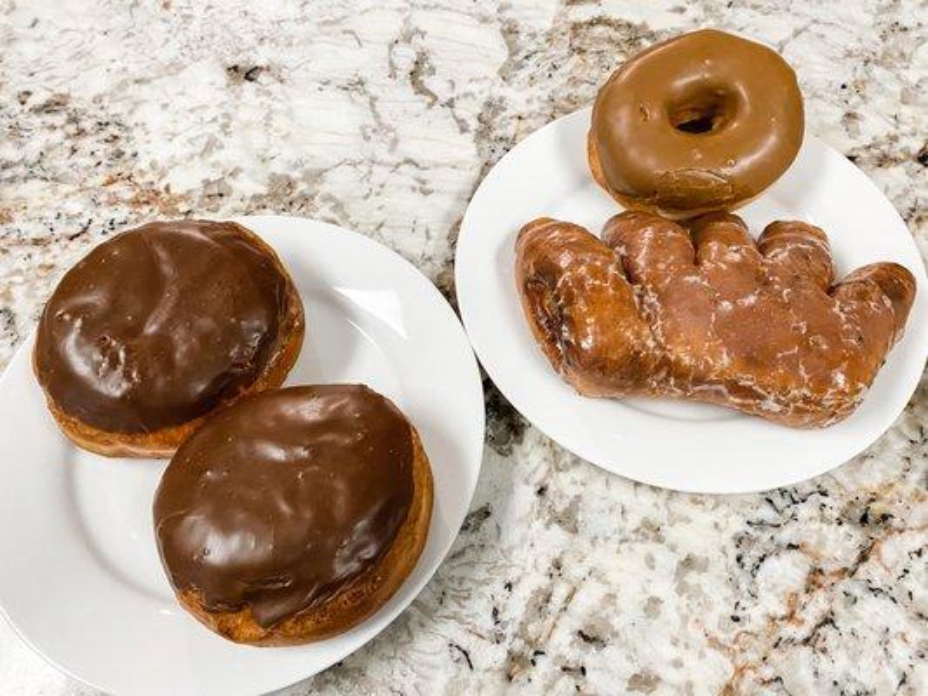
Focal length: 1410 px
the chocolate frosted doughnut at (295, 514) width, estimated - 10 cm
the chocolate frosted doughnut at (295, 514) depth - 48 cm
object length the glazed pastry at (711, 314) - 14 cm
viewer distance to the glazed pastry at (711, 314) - 52 cm
